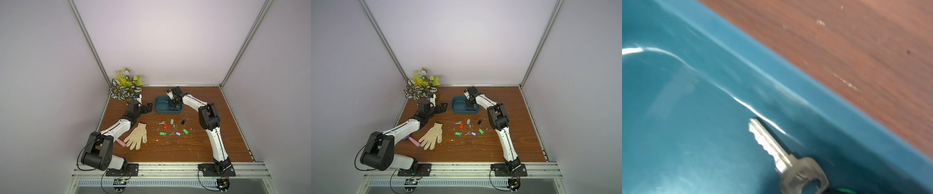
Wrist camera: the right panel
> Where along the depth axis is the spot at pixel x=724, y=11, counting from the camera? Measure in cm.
about 12.9 cm
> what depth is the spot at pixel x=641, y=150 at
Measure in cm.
about 11.4 cm
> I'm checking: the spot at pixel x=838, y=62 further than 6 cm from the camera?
yes
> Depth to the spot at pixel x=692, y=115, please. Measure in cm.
about 11.5 cm
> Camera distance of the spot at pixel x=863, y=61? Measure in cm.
about 12.0 cm
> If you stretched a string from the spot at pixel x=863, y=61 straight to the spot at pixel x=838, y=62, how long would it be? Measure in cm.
about 1.6 cm
